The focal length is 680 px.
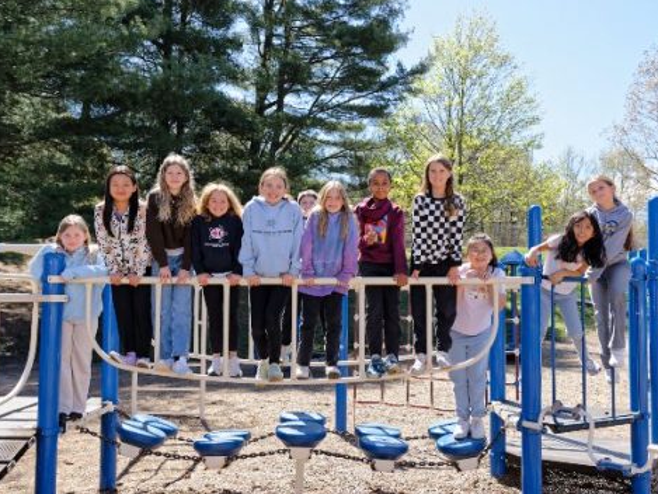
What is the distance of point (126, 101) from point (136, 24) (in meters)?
1.55

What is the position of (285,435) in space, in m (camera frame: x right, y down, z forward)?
(-0.29, 1.26, 4.50)

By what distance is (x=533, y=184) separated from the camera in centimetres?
2267

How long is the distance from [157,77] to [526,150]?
12.8m

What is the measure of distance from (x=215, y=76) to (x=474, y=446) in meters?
12.4

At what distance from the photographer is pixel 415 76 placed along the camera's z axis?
1818 cm

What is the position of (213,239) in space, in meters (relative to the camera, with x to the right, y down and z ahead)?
(-0.80, -0.05, 4.73)

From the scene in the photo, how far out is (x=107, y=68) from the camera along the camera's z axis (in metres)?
13.2

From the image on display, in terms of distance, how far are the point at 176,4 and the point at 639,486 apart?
51.9 feet

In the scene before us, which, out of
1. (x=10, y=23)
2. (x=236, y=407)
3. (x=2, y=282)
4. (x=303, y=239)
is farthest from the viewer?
(x=2, y=282)

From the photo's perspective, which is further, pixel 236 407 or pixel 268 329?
pixel 236 407

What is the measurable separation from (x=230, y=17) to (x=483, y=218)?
1032cm

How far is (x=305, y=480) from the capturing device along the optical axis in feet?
17.5

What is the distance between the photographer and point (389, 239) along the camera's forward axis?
4.75 m

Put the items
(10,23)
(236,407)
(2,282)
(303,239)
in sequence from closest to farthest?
1. (303,239)
2. (236,407)
3. (10,23)
4. (2,282)

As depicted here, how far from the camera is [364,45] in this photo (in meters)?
17.8

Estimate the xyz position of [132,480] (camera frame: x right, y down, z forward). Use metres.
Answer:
(-1.60, 1.90, 5.49)

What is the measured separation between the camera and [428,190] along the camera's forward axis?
15.9ft

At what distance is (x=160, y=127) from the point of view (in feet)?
49.9

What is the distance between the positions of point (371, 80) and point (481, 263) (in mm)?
14134

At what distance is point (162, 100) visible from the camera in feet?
47.5

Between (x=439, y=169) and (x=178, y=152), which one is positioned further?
(x=178, y=152)

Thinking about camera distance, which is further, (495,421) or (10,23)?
(10,23)
